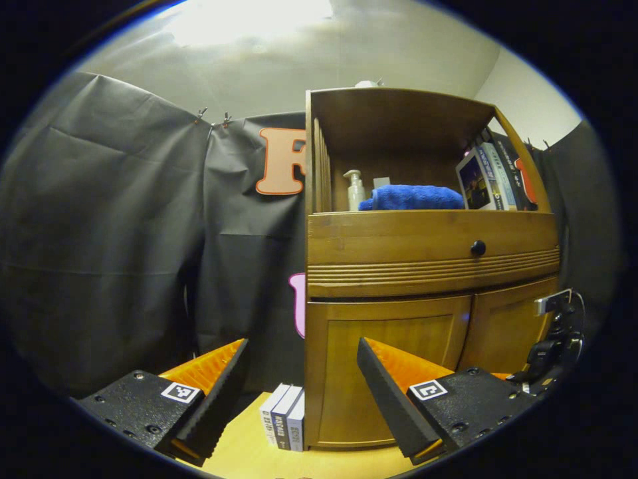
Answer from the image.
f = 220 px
Camera distance of the surface at (259, 259)? Use a full sentence.
The camera is separated from the surface at (259, 259) by 63.4 cm.
What is the depth value of the surface at (227, 173)? Use a full sentence.
From the lens, the surface at (227, 173) is about 69.1 cm away.
What is the depth separation between the surface at (322, 281) and the surface at (468, 140), the farther of the two? Use a full sentence.
Relative to the surface at (322, 281), the surface at (468, 140) is further back by 22.4 cm.
Measure how far the surface at (304, 187) and the surface at (468, 140) are from each other. Use a full sentence.
A string stretched from the surface at (304, 187) to the surface at (468, 140) would measure 64.9 cm.
Looking at this photo, what's the depth of the surface at (209, 336)? Use a full sentence.
The distance between the lens and the surface at (209, 336) is 51.2 cm.
how far away is the surface at (304, 187) from the camera in this shot
Use a full sentence.
Seen from the camera, the surface at (304, 187) lies at a depth of 74.5 cm.
How far is the surface at (451, 155) from me, looking through this camera? Use a full sentence.
The distance between the lens and the surface at (451, 155) is 63.8 cm.
